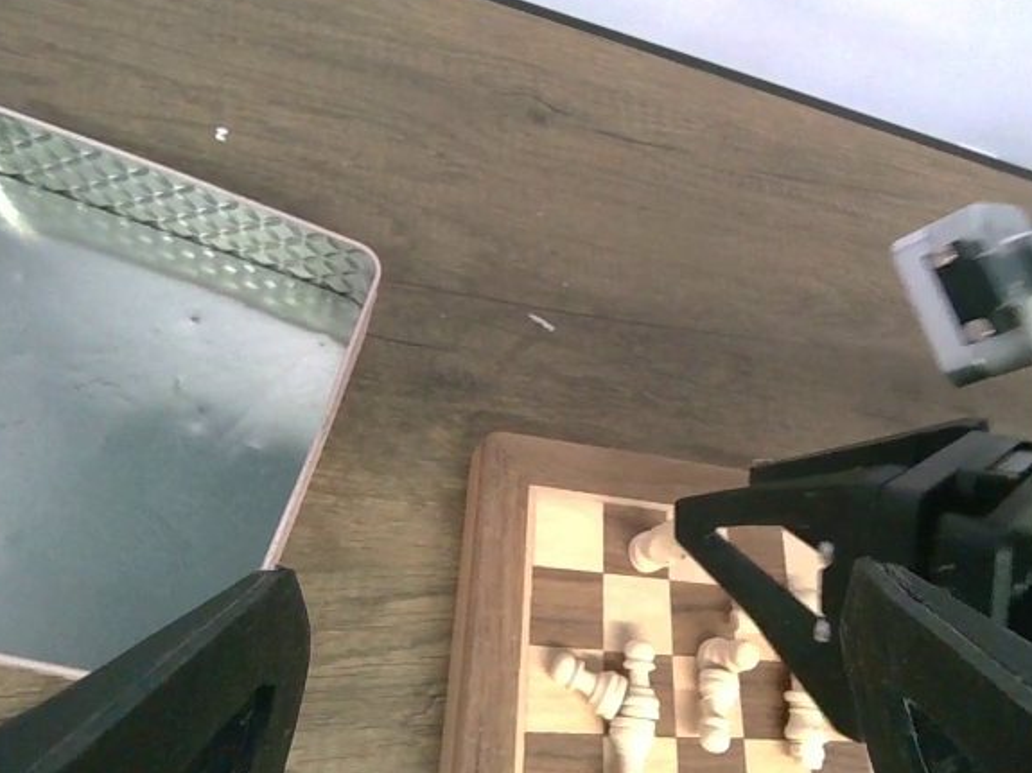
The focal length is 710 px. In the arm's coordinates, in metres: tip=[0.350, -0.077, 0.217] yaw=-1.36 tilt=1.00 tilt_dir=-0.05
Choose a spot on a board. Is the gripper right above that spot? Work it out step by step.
Board: at (551, 583)
Going straight down, the gripper lands at: (376, 697)
Offset right in the picture: about 0.060 m
Offset up in the picture: about 0.040 m
Picture right, in the arm's axes = (cos(yaw), sin(yaw)) = (cos(-1.36), sin(-1.36)) = (0.209, -0.978)
Picture up, in the arm's axes = (-sin(yaw), cos(yaw)) = (0.978, 0.209)
Move = offset right * picture right + offset up * picture up = 0.060 * (0.209, -0.978) + 0.040 * (0.978, 0.209) = (0.052, -0.050) m
New position = tip + move = (0.350, -0.077) + (0.052, -0.050) = (0.402, -0.127) m
Distance to move = sqrt(0.052^2 + (-0.050)^2) = 0.072 m
Lined up (within 0.02 m)? 0.072 >= 0.02, so no
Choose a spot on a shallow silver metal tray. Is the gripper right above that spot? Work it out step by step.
Shallow silver metal tray: at (180, 323)
Going straight down, the gripper lands at: (376, 697)
Offset right in the picture: about -0.099 m
Offset up in the picture: about 0.140 m
Picture right, in the arm's axes = (cos(yaw), sin(yaw)) = (cos(-1.36), sin(-1.36)) = (0.209, -0.978)
Picture up, in the arm's axes = (-sin(yaw), cos(yaw)) = (0.978, 0.209)
Move = offset right * picture right + offset up * picture up = -0.099 * (0.209, -0.978) + 0.140 * (0.978, 0.209) = (0.116, 0.126) m
New position = tip + move = (0.350, -0.077) + (0.116, 0.126) = (0.466, 0.049) m
Distance to move = sqrt(0.116^2 + 0.126^2) = 0.171 m
Lined up (within 0.02 m)? 0.171 >= 0.02, so no
